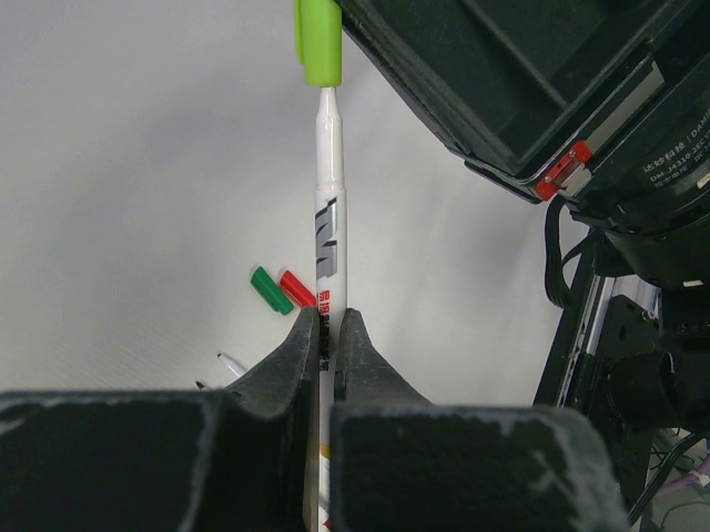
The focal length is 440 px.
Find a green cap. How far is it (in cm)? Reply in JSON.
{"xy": [316, 17], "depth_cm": 11.6}
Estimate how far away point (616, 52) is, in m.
0.122
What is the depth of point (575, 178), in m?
0.128
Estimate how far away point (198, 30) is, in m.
0.419
